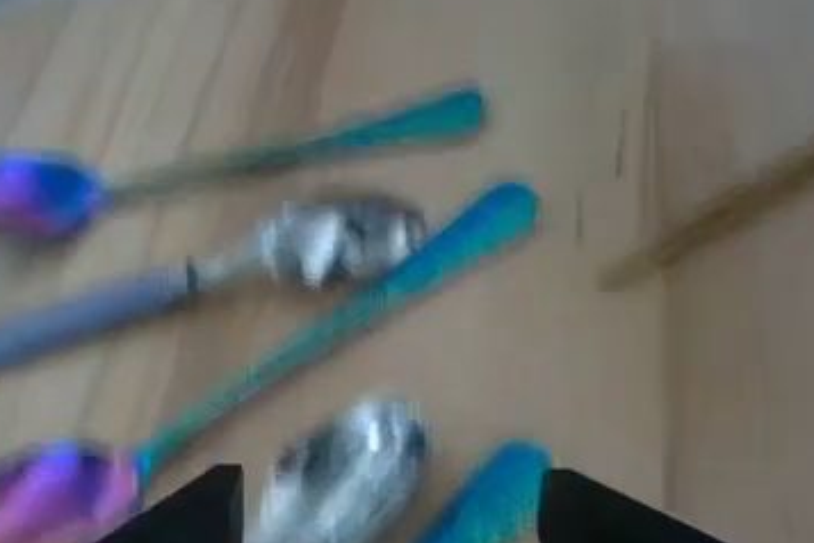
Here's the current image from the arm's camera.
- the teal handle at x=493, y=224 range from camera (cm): 21.6
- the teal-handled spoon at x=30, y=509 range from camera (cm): 19.1
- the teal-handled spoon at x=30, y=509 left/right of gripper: left
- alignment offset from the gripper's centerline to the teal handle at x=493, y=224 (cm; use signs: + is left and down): -3.5, -2.5
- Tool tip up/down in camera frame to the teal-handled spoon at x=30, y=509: down
